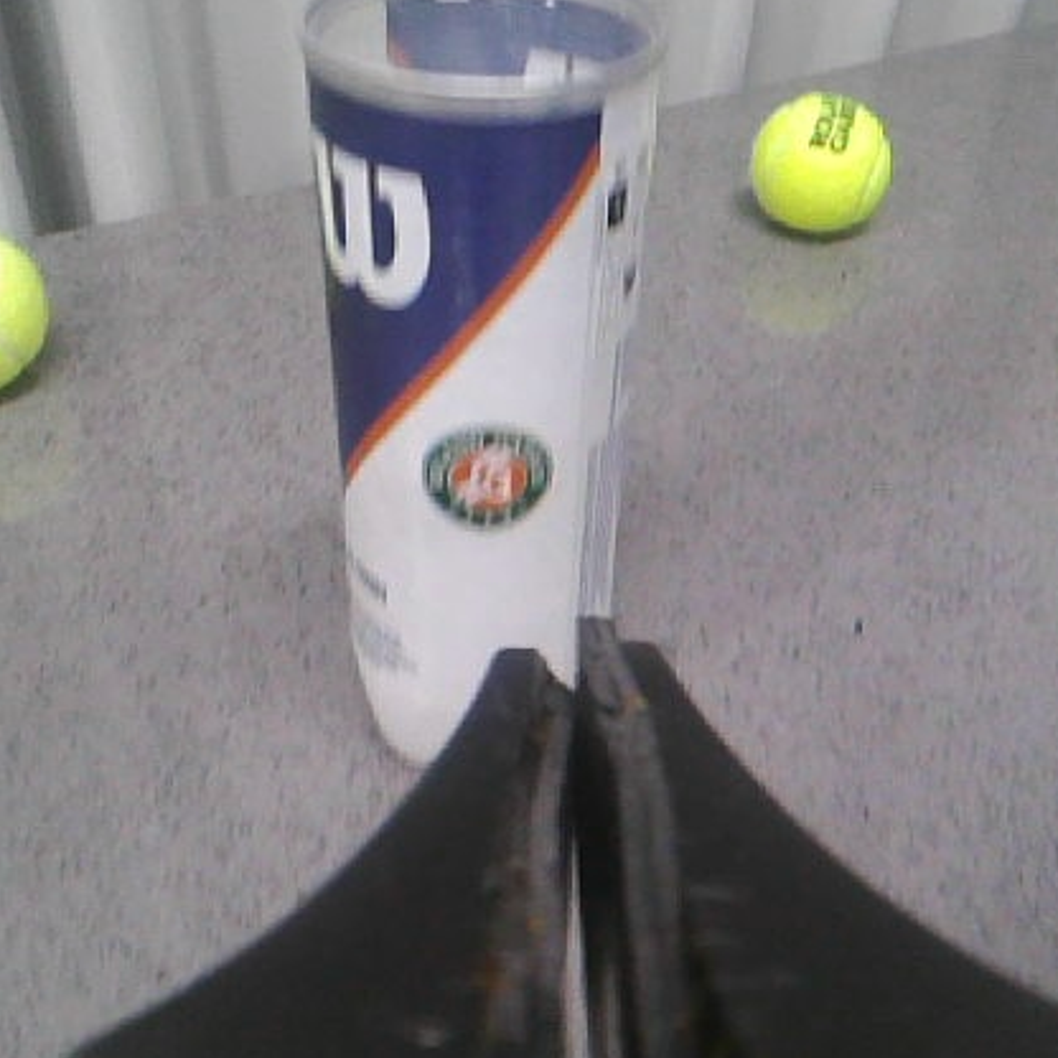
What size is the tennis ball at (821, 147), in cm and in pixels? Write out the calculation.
Physical size ~ 6.6 cm
Endpoints: (821, 92), (821, 232)
Size in pixels = 232 - 92 = 140 px
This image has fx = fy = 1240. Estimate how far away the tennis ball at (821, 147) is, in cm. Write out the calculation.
Depth = focal length * physical size / size in pixels = 1240 * 6.6 / 140 = 58.5 cm
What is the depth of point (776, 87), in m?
0.772
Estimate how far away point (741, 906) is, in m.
0.074
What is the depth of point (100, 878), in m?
0.326
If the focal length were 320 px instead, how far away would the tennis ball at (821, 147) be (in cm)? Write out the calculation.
Depth = focal length * physical size / size in pixels = 320 * 6.6 / 140 = 15.1 cm
